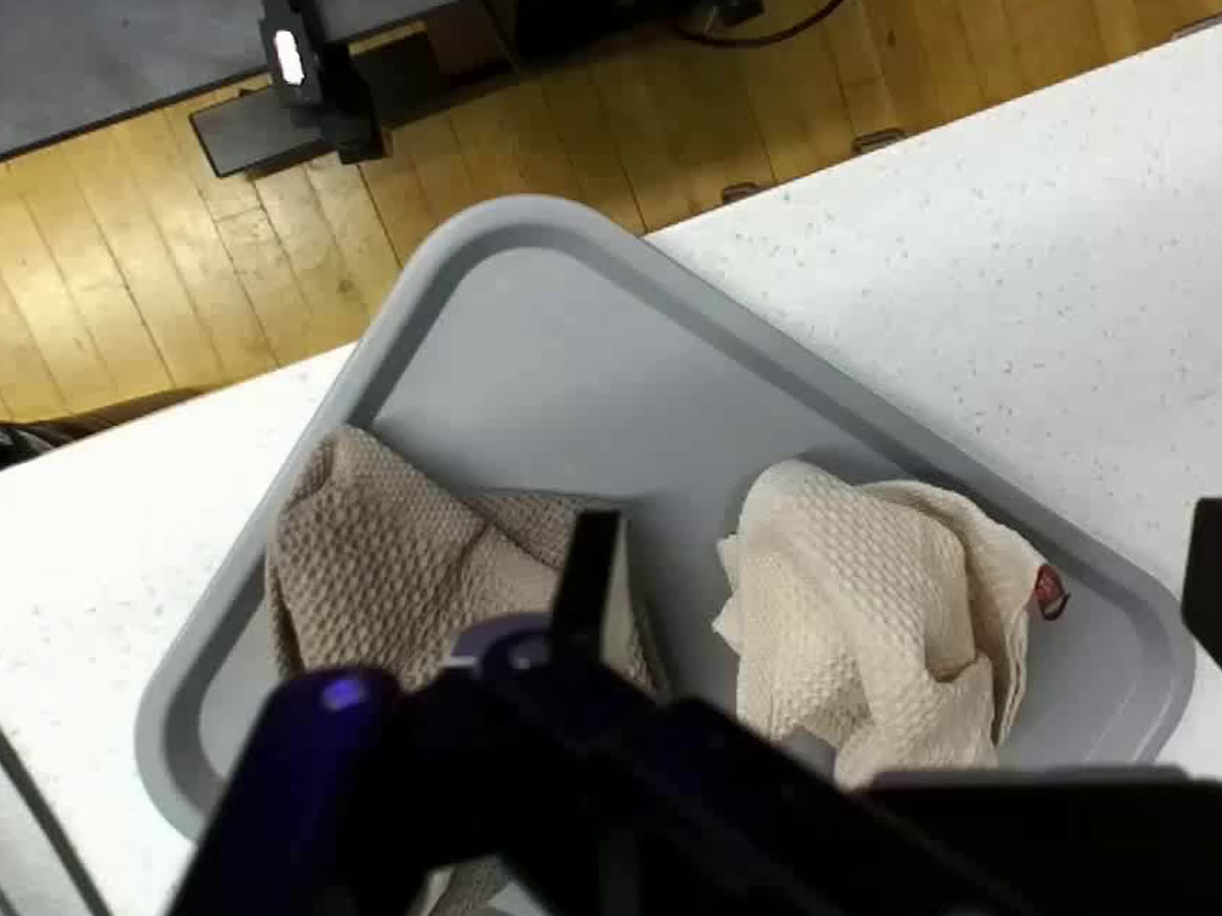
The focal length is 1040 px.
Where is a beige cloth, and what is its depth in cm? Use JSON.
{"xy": [869, 623], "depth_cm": 38.5}
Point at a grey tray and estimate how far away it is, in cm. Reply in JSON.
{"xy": [559, 370], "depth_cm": 43.5}
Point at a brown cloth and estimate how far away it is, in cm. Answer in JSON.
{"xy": [399, 563], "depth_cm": 39.4}
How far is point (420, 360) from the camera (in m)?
0.42
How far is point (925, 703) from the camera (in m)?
0.38
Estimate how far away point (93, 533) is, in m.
0.41
